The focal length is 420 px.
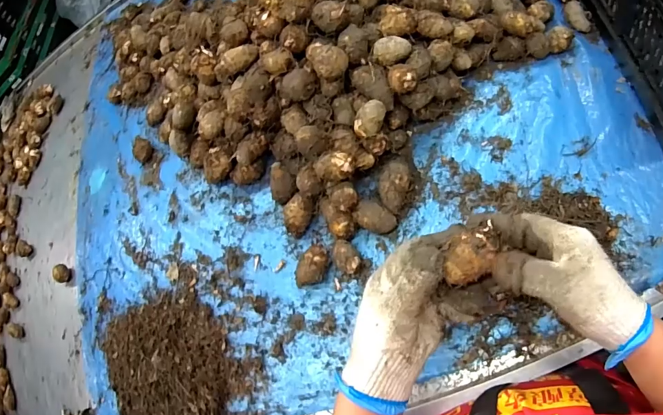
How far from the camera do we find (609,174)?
0.469m

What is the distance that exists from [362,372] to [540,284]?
0.158 m

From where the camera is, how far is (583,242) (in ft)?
0.879

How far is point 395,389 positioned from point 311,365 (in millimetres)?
231

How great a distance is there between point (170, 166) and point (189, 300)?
0.795 feet

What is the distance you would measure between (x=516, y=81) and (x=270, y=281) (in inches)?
17.92

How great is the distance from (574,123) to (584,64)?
0.109 metres

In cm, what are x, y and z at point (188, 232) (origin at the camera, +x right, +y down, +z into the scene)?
(-23.7, 3.9, 66.2)

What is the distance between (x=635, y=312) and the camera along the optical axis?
0.241m

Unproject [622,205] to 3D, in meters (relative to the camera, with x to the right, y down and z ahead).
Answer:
(0.369, -0.001, 0.449)

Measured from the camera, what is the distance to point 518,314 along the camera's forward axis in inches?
17.77

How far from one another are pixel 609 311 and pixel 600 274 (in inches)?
1.11

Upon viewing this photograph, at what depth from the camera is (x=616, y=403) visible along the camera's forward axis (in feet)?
0.918

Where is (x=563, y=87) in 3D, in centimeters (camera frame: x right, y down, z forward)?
(32.7, -18.0, 52.8)

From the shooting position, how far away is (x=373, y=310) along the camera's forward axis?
32.5cm

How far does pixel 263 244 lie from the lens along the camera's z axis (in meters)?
0.605

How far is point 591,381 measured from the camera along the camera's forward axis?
13.07 inches

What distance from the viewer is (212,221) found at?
0.651 meters
